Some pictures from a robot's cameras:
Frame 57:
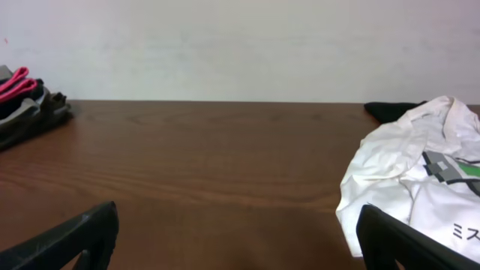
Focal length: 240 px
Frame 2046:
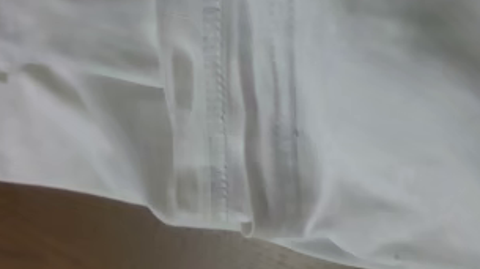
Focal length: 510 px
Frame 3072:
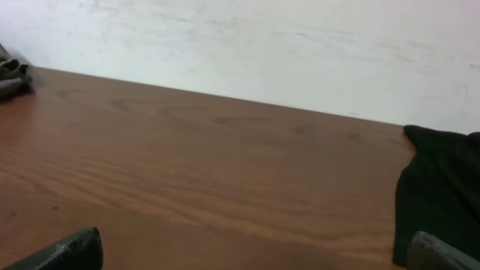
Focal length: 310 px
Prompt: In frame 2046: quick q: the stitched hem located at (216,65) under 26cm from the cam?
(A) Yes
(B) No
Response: A

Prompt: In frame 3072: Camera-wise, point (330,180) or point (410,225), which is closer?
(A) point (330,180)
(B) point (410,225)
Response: B

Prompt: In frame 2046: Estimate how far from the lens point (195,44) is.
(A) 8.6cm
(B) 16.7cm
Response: B

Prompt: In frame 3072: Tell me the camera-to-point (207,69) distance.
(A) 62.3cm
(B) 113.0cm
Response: A

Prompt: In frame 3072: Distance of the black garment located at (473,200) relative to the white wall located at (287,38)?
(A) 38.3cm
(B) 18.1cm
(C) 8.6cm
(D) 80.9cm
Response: A

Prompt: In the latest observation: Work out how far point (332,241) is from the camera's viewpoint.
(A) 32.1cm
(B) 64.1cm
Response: A

